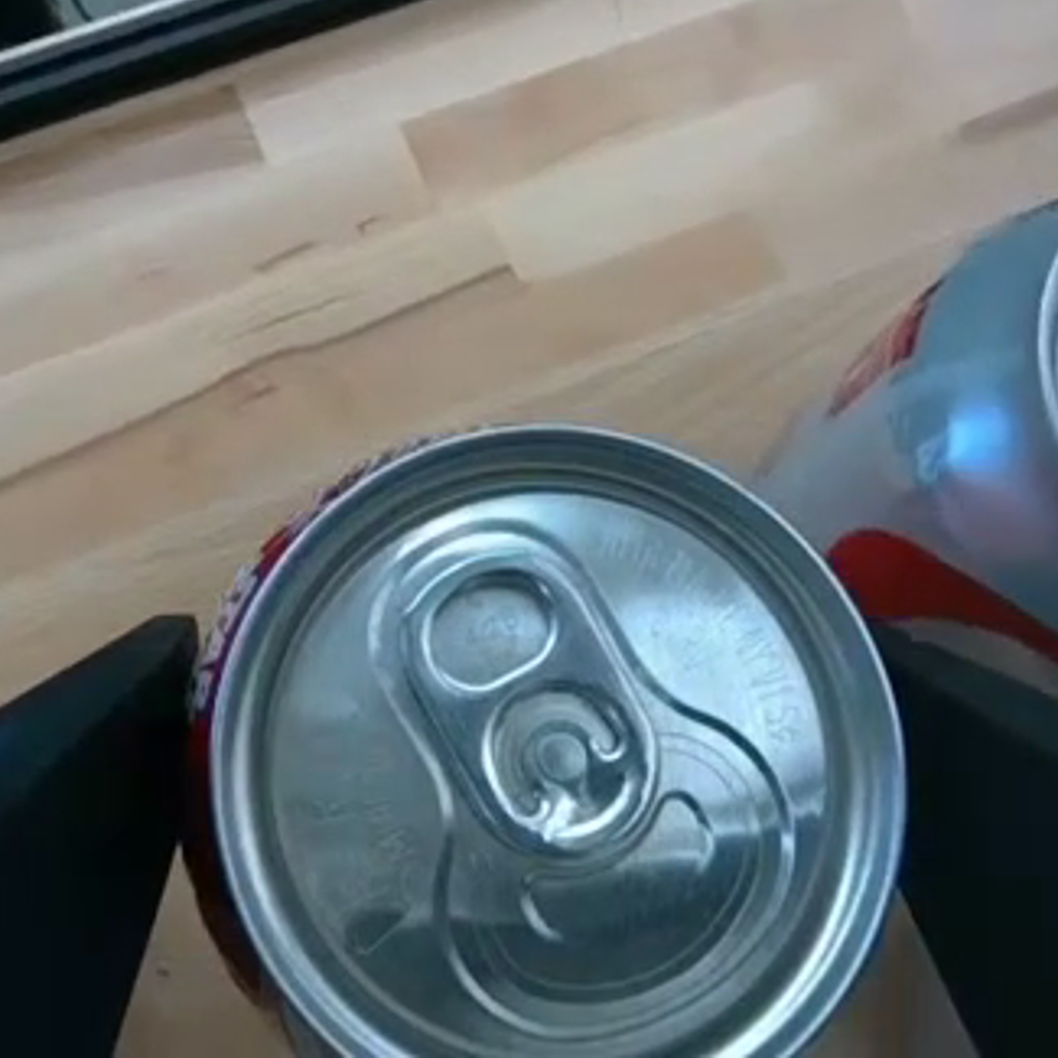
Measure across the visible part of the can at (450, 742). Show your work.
Actual size ≈ 5.8 cm
Edge pixels: (196, 742), (900, 742)
Apparent size = 900 - 196 = 704 px
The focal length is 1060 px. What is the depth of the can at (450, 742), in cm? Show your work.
Depth = focal length * actual size / apparent size = 1060 * 5.8 / 704 = 8.7 cm
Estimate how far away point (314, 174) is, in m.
0.41
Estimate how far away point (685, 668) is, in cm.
8.9
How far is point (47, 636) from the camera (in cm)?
35.5
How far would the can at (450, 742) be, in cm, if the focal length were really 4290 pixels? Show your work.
Depth = focal length * actual size / apparent size = 4290 * 5.8 / 704 = 35.3 cm
